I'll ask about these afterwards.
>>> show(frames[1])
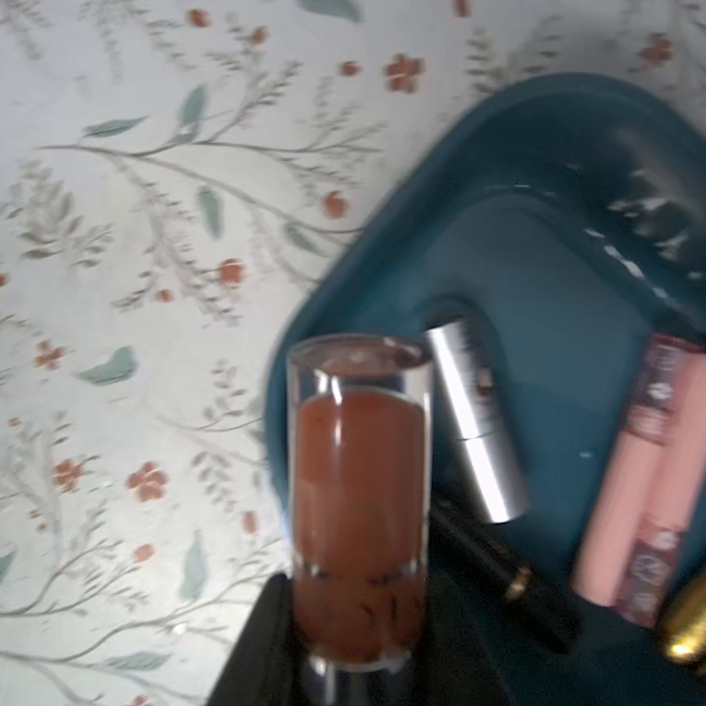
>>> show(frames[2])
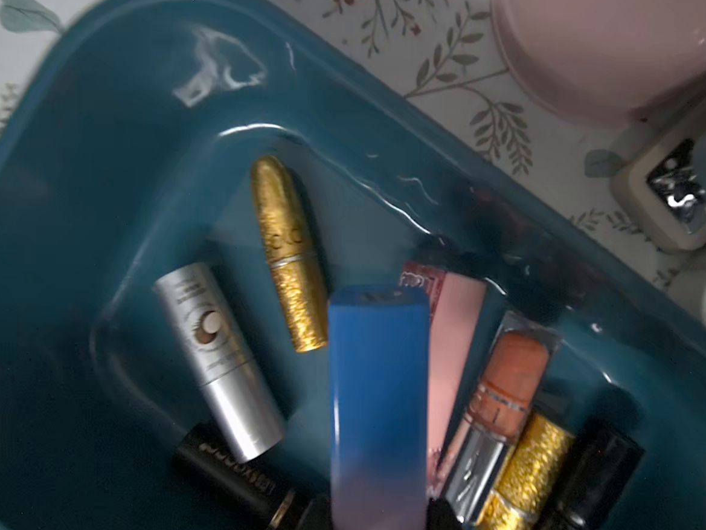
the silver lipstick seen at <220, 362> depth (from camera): 0.16 meters
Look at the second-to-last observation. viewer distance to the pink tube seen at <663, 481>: 0.20 meters
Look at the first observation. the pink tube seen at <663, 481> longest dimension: 0.10 meters
